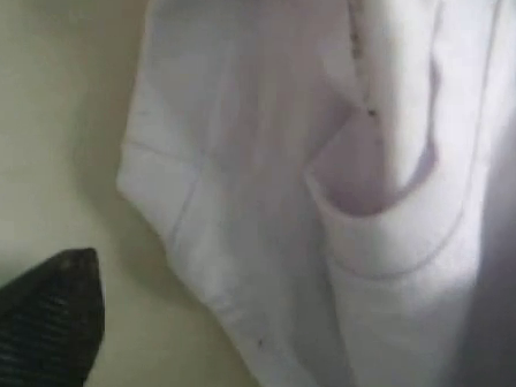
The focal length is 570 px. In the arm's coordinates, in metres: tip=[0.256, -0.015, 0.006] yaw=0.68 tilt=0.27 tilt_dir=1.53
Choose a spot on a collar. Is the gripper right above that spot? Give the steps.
Collar: at (391, 235)
Where the gripper would land: (332, 291)
Error right in the picture ~ 0.009 m
Error up in the picture ~ 0.016 m
Picture right, in the arm's axes = (cos(yaw), sin(yaw)) = (cos(0.68), sin(0.68)) = (0.778, 0.629)
Picture up, in the arm's axes = (-sin(yaw), cos(yaw)) = (-0.629, 0.778)
Move = error right * picture right + error up * picture up = 0.009 * (0.778, 0.629) + 0.016 * (-0.629, 0.778) = (-0.003, 0.018) m
New position = tip + move = (0.256, -0.015) + (-0.003, 0.018) = (0.253, 0.003) m
Distance to move = sqrt((-0.003)**2 + 0.018**2) = 0.018 m
Lined up (within 0.02 m)? 0.018 < 0.02, so yes
